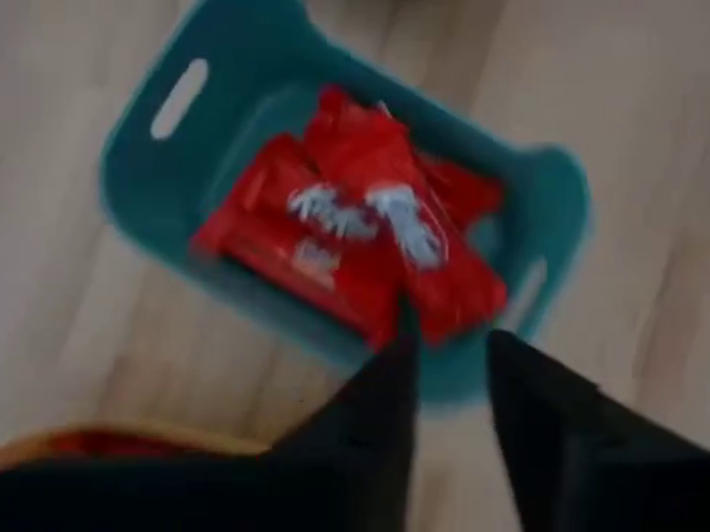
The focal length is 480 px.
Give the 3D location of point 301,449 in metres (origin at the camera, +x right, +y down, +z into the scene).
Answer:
(-0.006, 0.022, 0.059)

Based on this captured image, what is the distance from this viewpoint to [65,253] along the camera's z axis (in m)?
0.223

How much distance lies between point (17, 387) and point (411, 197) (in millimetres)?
189

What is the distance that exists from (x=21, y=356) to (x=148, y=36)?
0.153 m

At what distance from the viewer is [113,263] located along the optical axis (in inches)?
8.72

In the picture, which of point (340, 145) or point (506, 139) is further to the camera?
point (506, 139)

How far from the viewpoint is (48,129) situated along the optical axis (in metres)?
0.227

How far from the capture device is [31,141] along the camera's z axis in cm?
22.7

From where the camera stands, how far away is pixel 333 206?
0.195 metres

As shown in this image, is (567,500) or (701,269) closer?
(567,500)

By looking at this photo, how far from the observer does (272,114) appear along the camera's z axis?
22.0cm

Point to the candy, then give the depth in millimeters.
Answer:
(354, 235), 197 millimeters

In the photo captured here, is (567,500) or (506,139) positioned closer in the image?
(567,500)

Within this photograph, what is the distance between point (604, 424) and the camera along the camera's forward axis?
2.37 inches

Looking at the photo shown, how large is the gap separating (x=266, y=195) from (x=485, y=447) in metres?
0.145

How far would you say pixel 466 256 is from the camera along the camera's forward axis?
0.586 ft

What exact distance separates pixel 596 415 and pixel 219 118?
18.6cm

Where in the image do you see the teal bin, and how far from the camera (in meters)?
(147, 169), 0.183 meters

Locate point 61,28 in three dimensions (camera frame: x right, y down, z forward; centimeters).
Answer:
(-13.2, -10.7, 22.9)
